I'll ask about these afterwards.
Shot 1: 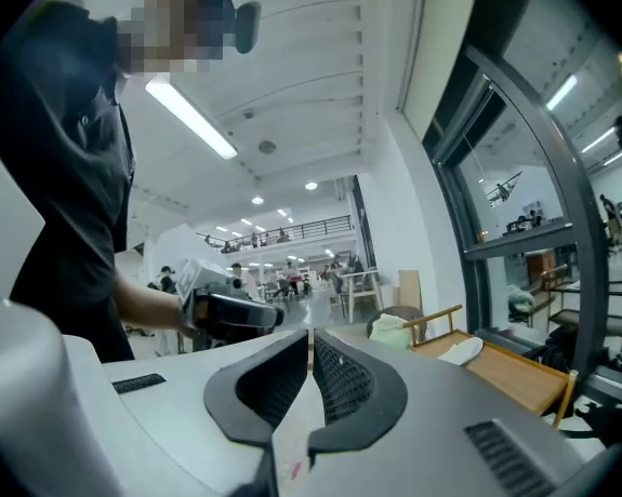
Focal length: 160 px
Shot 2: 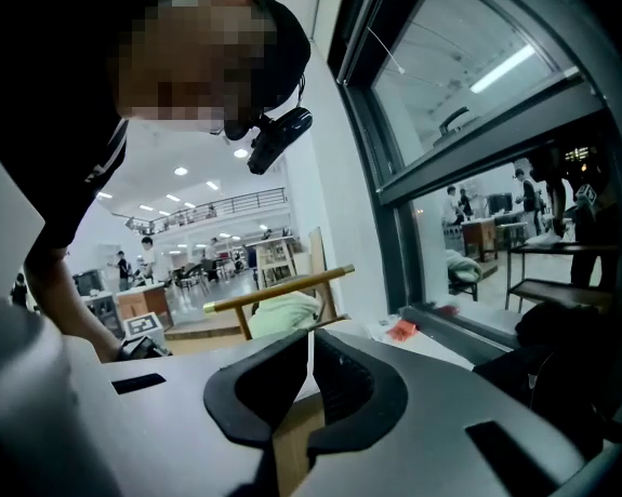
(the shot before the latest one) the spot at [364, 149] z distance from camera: 2.2 m
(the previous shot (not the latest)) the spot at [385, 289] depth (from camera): 2.2 m
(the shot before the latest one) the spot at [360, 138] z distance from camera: 2.1 m
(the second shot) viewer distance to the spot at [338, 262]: 0.8 m
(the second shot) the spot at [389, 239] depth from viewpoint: 0.8 m
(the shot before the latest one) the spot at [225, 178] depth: 2.5 m
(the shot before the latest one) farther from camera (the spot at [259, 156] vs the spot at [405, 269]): the spot at [259, 156]
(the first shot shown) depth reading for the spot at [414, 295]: 1.5 m
